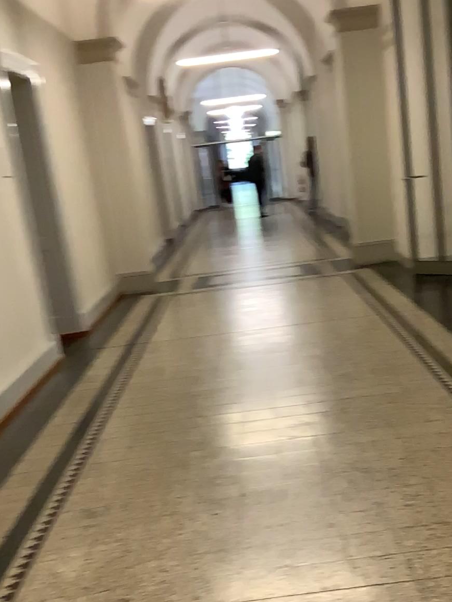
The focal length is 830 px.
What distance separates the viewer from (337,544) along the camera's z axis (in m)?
3.06

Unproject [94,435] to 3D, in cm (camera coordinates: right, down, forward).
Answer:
(-74, 76, 474)

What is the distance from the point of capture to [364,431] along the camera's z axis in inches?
168

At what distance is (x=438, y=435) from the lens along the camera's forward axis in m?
4.05

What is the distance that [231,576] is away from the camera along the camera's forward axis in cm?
293

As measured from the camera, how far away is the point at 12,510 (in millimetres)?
3812

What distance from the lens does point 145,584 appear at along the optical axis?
296 centimetres

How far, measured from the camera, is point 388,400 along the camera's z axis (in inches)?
185

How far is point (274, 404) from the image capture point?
16.1ft

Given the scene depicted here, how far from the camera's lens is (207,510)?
11.6ft
